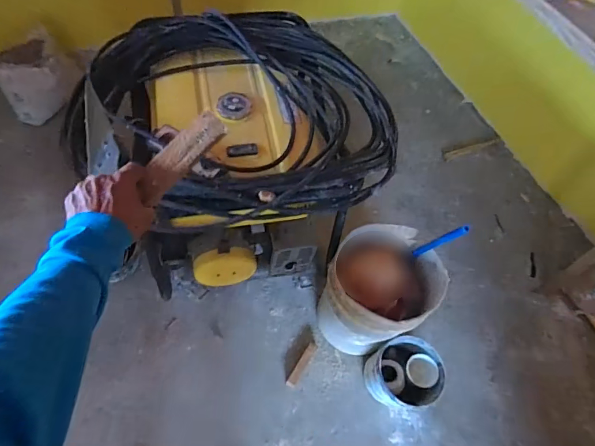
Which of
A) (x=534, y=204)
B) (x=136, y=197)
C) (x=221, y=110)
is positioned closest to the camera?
(x=136, y=197)

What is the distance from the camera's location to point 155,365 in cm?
128.7

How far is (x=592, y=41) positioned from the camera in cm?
125.4

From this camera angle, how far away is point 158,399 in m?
1.245

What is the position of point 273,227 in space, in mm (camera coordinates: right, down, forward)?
(-75, 12, 1187)

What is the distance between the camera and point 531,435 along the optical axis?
1.468 m

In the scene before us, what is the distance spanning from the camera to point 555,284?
1.728 metres

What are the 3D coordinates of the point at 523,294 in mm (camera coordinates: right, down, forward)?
(873, 276, 1619)

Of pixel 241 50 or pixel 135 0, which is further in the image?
pixel 135 0

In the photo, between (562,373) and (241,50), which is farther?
(562,373)

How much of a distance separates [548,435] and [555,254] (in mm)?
705

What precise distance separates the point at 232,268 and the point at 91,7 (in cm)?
194.3

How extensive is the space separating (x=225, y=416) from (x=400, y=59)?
194.1cm

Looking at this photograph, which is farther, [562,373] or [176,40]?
[562,373]

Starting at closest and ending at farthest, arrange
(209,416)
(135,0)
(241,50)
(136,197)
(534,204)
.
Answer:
(136,197), (241,50), (209,416), (534,204), (135,0)

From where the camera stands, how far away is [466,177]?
72.40 inches

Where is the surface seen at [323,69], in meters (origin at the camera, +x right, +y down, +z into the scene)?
(0.073, -0.458, 1.174)

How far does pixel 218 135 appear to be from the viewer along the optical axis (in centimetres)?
53.6

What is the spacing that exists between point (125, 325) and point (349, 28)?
186.2cm

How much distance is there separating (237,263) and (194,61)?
608 millimetres

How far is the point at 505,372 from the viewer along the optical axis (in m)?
1.517

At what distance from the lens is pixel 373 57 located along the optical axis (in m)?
2.215

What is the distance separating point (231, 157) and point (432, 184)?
1.198 m
